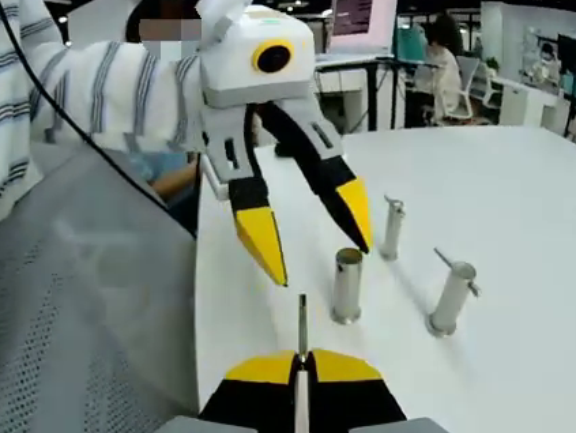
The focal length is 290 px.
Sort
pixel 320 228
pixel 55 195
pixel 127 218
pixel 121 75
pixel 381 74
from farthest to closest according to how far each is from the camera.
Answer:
pixel 381 74
pixel 320 228
pixel 127 218
pixel 121 75
pixel 55 195

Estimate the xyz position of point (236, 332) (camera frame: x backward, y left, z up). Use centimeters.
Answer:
(-22.2, 4.3, -9.6)

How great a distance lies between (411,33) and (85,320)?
206.7 centimetres

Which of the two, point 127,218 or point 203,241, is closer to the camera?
point 127,218

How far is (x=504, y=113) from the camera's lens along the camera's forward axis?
2500 mm

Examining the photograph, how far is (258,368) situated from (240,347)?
0.437ft

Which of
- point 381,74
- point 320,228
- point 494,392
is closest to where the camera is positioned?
point 494,392

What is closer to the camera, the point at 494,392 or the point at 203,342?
the point at 494,392

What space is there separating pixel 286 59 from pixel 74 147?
0.22m

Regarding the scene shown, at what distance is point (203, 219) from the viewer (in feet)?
1.24

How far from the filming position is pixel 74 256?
18.4 cm

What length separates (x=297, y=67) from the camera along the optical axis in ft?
0.58

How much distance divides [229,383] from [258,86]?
174 millimetres

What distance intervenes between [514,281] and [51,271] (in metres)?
0.41

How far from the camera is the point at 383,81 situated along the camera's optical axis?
1.86 m

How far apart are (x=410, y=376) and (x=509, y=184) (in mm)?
405

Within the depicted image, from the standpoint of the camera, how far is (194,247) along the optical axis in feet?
1.11

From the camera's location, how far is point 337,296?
0.21 meters

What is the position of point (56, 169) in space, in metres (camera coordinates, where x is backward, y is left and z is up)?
(-0.198, 0.212, 0.044)

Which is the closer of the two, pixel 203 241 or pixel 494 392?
pixel 494 392

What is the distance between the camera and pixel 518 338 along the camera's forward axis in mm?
171

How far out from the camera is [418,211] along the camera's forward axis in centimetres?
34.5

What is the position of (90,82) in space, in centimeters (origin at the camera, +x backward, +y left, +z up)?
(-20.5, 18.8, 12.9)
